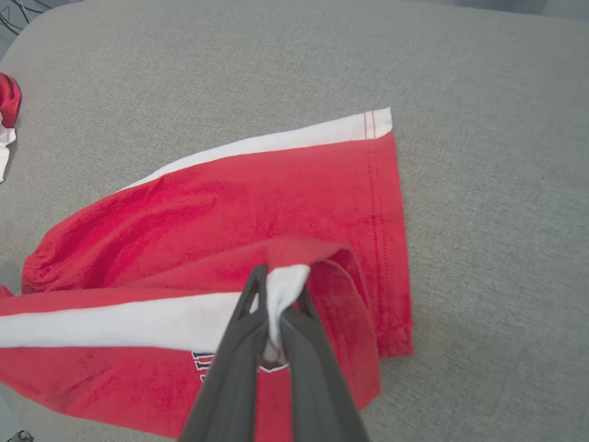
Comparing the point at (88,222) and the point at (56,153), the more distant object is the point at (56,153).
Weighing the point at (436,414) against the point at (213,32) for camera distance, the nearer is the point at (436,414).
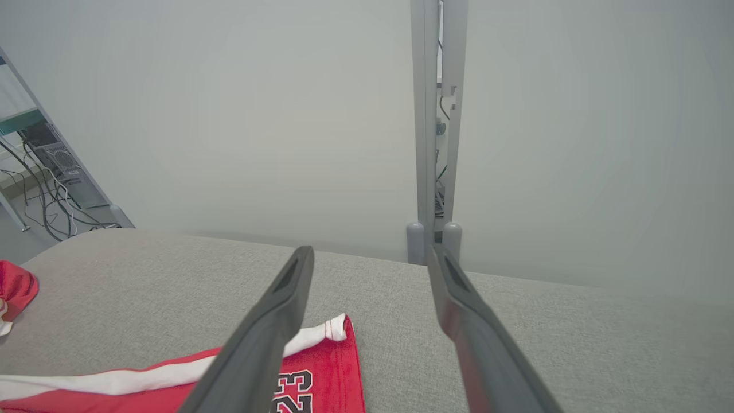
Comparing the point at (511,307) and the point at (524,76), the more distant object is the point at (524,76).
Weighing the point at (403,65) against the point at (292,104) for camera distance, the nearer is the point at (403,65).
